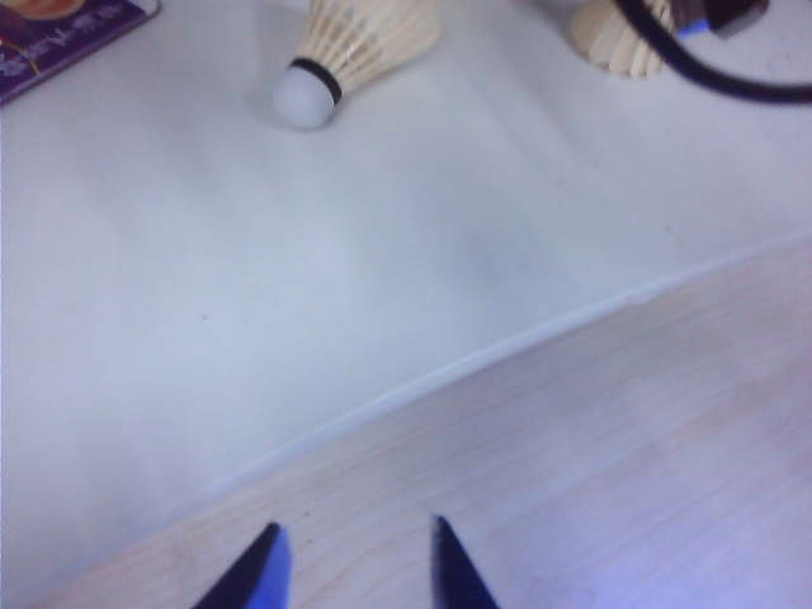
Best lateral move for the gripper to clear the purple card at pixel (46, 34): right.
In the image, the sideways direction away from the shuttlecock at pixel (357, 38) for the gripper is right.
